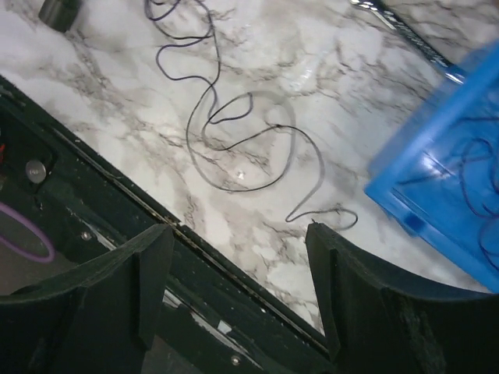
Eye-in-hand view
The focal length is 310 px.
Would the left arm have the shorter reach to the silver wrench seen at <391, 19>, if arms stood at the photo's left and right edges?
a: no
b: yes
a
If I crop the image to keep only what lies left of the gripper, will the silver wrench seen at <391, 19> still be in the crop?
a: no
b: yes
a
